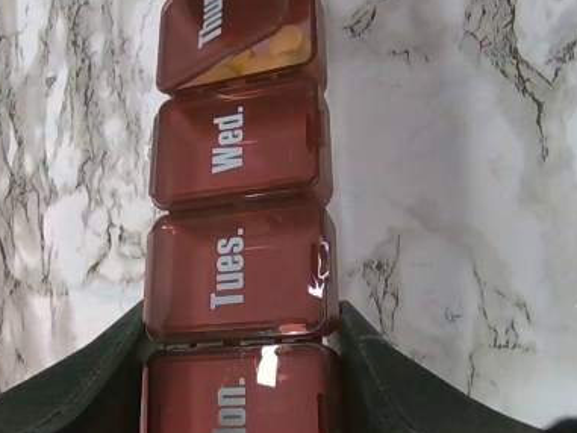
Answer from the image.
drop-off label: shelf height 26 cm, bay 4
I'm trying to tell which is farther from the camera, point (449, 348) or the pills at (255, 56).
Point (449, 348)
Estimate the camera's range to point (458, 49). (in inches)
~8.0 in
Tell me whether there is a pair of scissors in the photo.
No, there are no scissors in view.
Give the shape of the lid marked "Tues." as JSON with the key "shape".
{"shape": "rounded rectangle"}
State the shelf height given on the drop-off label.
26 cm
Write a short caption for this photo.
Weekly pill organizer on a marbled surface
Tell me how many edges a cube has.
A cube has 12 edges.
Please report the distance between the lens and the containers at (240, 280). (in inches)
~4.5 in
